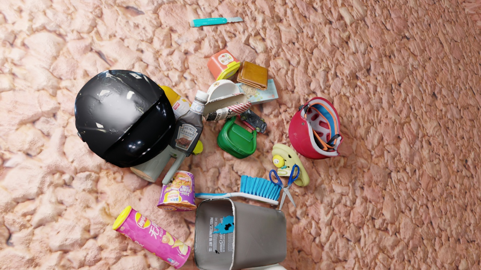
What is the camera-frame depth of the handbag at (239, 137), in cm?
113.8
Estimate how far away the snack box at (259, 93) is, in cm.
121.9
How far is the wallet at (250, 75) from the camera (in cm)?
119.5
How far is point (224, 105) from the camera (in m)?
1.065
